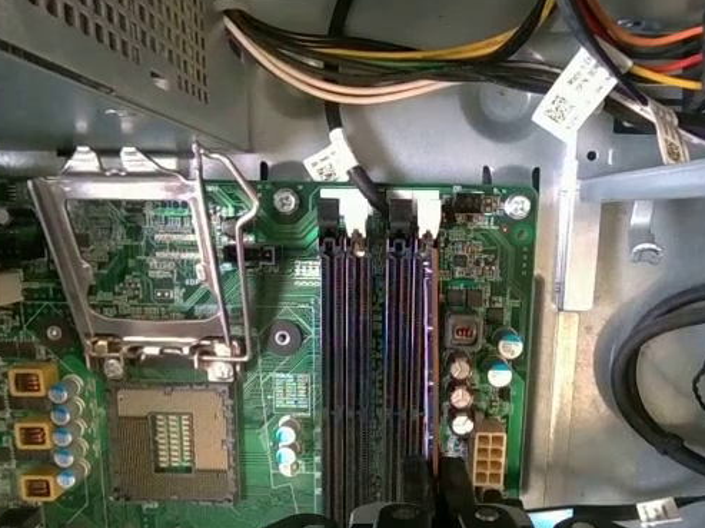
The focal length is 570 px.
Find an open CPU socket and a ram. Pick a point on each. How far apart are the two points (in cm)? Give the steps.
Open CPU socket: at (172, 444), depth ≈ 19.1 cm
Ram: at (435, 401), depth ≈ 17.4 cm
Difference in the image plane ≈ 9.0 cm
Depth difference = 19.1 - 17.4 = 1.7 cm
Distance = sqrt(difference in the image plane^2 + depth difference^2) = sqrt(9.0^2 + 1.7^2) = 9.2 cm
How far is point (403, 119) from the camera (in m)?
0.181
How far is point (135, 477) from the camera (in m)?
0.191
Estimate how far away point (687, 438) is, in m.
0.206
